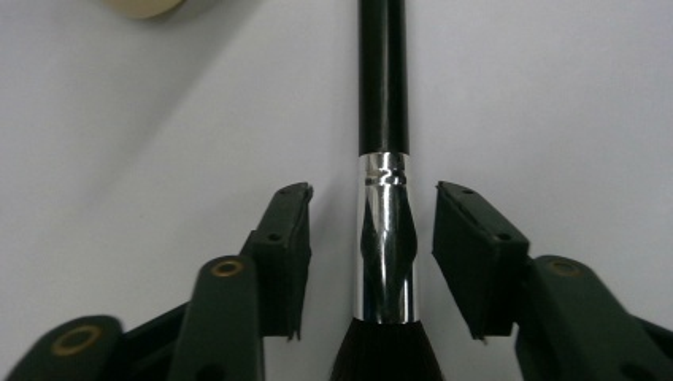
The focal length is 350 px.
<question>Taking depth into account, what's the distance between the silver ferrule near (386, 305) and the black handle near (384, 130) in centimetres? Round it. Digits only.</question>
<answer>5</answer>
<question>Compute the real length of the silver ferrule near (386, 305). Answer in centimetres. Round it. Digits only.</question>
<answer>4</answer>
